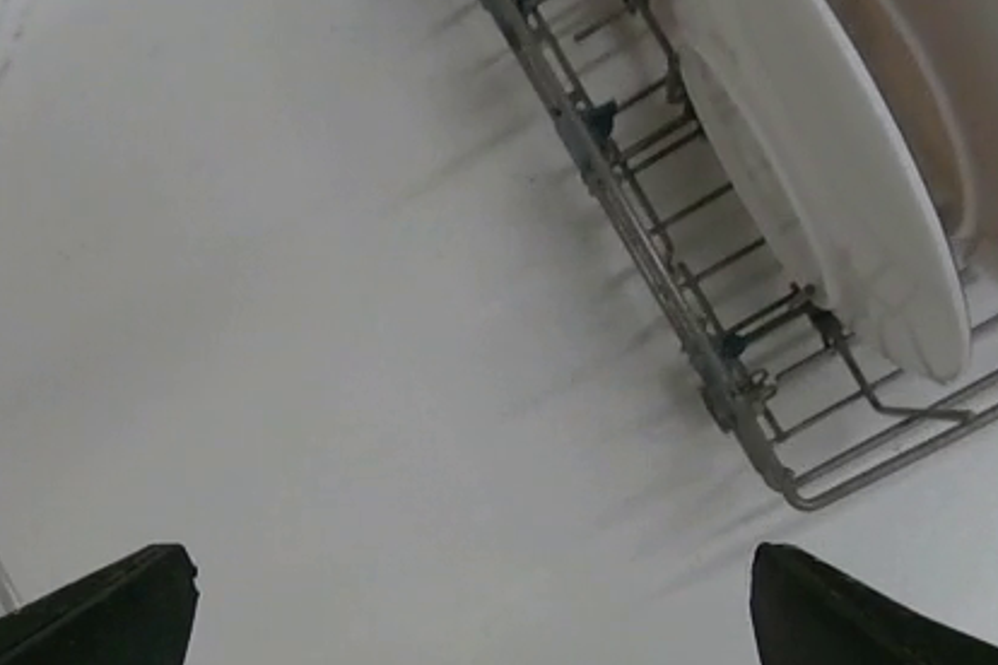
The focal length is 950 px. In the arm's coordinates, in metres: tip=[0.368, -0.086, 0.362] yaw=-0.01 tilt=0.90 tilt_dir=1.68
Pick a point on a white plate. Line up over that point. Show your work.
White plate: at (753, 15)
Going straight down, the gripper lands at: (583, 496)
Offset right in the picture ~ 0.061 m
Offset up in the picture ~ 0.142 m
Picture right, in the arm's axes = (cos(yaw), sin(yaw)) = (cos(-0.01), sin(-0.01)) = (1.000, -0.010)
Picture up, in the arm's axes = (-sin(yaw), cos(yaw)) = (0.010, 1.000)
Move = offset right * picture right + offset up * picture up = 0.061 * (1.000, -0.010) + 0.142 * (0.010, 1.000) = (0.062, 0.141) m
New position = tip + move = (0.368, -0.086) + (0.062, 0.141) = (0.430, 0.055) m
Distance to move = sqrt(0.062**2 + 0.141**2) = 0.154 m
Lined up to begin with (within 0.02 m)? 0.154 >= 0.02, so no
